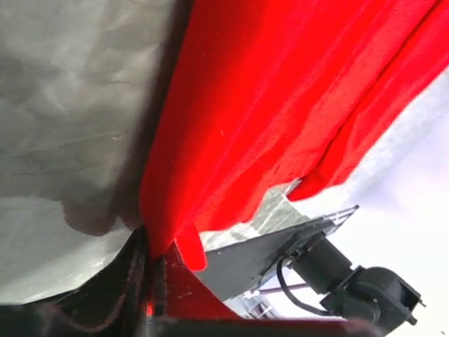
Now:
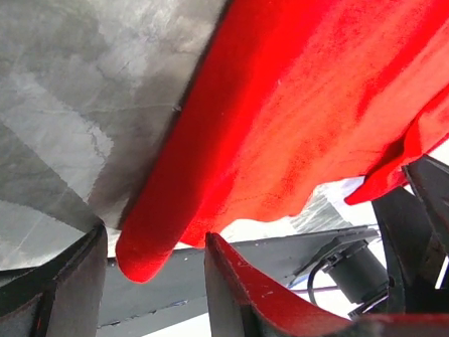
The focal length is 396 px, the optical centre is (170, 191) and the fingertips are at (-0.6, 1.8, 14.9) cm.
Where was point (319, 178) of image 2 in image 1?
[268, 183]
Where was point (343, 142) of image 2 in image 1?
[289, 147]
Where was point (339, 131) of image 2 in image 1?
[282, 136]
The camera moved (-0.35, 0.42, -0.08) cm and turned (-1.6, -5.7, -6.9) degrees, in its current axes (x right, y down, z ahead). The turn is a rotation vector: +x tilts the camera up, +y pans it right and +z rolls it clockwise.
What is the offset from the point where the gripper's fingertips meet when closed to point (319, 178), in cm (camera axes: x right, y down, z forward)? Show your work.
In image 1: (268, 183)
Lens distortion: small
Corrected for the turn = (268, 183) rotated by (1.6, 5.7, 6.9) degrees = (312, 186)
Disparity in y = 186 - 178 = 8 px, too small to triangulate
Estimated depth ≈ 19.7 cm
Right of the camera = (x - centre x) × depth / focal length = (319 - 170) × 19.7 / 396 = 7.4 cm
Down from the camera = (y - centre y) × depth / focal length = (178 - 191) × 19.7 / 396 = -0.6 cm
Offset = (right, down, depth) - fingertips = (7.4, -0.6, 19.7) - (-0.6, 1.8, 14.9) = (8.0, -2.4, 4.8) cm
Between the fingers? no
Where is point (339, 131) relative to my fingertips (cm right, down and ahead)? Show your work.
In image 1: (282, 136)
Lens distortion: small
Corrected for the turn = (282, 136) rotated by (1.6, 5.7, 6.9) degrees = (333, 139)
Disparity in y = 139 - 131 = 8 px, too small to triangulate
Estimated depth ≈ 17.3 cm
Right of the camera = (x - centre x) × depth / focal length = (339 - 170) × 17.3 / 396 = 7.4 cm
Down from the camera = (y - centre y) × depth / focal length = (131 - 191) × 17.3 / 396 = -2.6 cm
Offset = (right, down, depth) - fingertips = (7.4, -2.6, 17.3) - (-0.6, 1.8, 14.9) = (8.0, -4.4, 2.4) cm
Between the fingers? no
